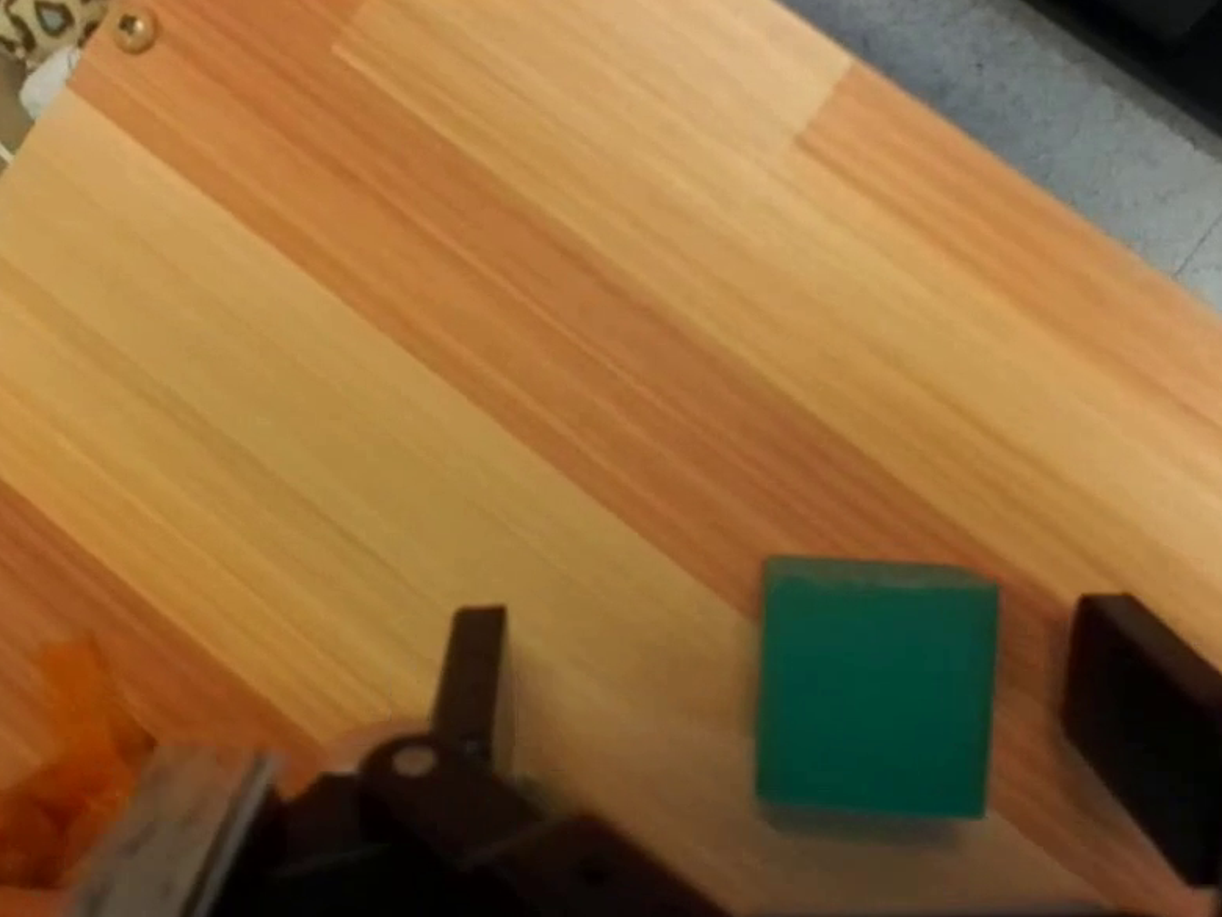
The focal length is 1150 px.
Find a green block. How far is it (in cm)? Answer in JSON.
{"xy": [878, 629], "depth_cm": 16.5}
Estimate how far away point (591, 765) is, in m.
0.18
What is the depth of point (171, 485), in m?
0.20
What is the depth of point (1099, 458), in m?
0.17
